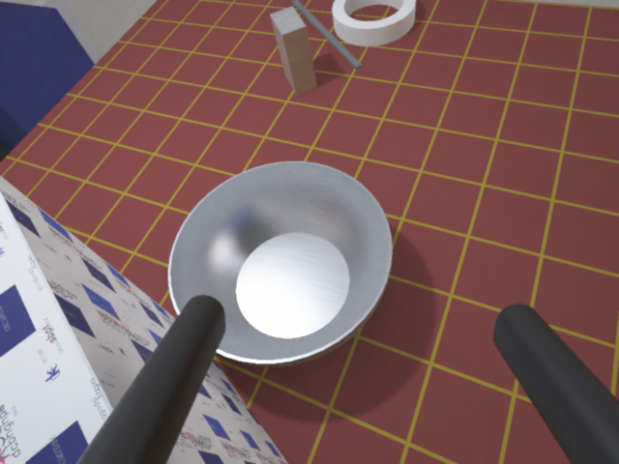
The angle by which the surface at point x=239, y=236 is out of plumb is 44 deg.
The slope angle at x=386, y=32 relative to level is 90 deg.
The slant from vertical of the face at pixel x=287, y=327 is 90 deg.
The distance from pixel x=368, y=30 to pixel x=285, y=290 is 0.344 metres.
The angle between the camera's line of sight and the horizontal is 57 deg.
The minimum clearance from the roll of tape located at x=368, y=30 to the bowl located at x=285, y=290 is 0.248 metres.
